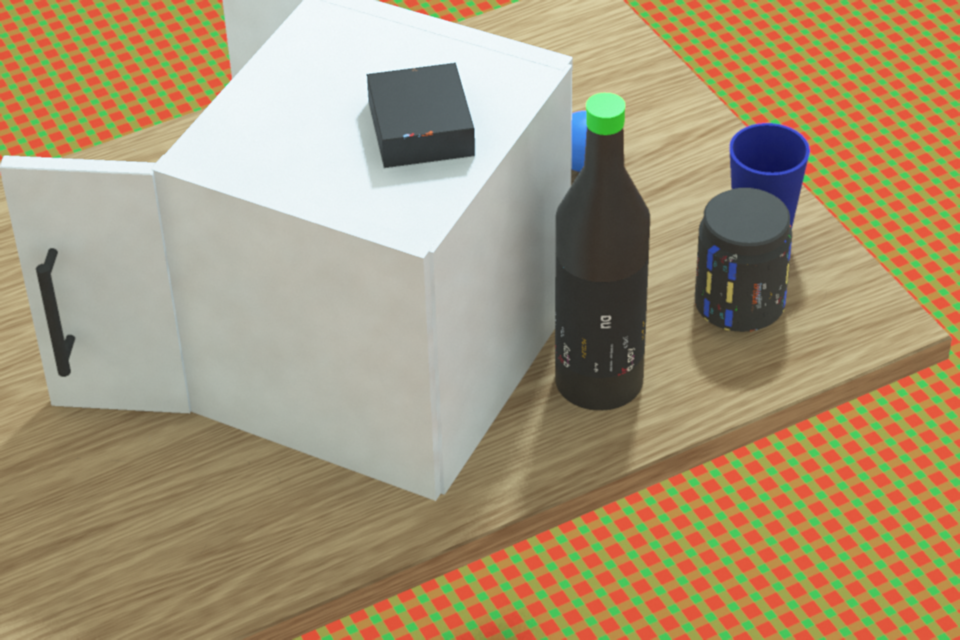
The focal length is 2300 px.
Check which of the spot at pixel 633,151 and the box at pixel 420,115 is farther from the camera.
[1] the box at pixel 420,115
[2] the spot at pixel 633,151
[2] the spot at pixel 633,151
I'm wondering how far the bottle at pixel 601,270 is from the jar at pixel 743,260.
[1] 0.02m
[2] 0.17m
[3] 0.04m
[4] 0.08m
[2] 0.17m
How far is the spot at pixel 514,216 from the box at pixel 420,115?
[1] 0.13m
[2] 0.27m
[1] 0.13m
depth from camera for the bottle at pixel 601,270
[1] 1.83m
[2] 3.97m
[1] 1.83m
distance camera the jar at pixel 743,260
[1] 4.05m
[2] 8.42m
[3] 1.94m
[3] 1.94m
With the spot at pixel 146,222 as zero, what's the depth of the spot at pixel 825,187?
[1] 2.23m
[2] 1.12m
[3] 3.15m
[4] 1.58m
[4] 1.58m
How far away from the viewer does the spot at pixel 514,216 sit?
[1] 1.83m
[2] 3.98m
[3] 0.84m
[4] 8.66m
[1] 1.83m
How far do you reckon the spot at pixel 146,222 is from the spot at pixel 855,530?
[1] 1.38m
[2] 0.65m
[1] 1.38m
